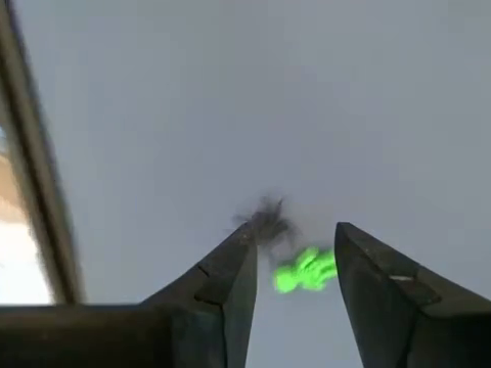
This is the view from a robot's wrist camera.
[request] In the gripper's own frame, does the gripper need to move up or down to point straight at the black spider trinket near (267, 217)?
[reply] Move the gripper down.
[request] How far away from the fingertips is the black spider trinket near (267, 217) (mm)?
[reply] Looks like 61 mm.
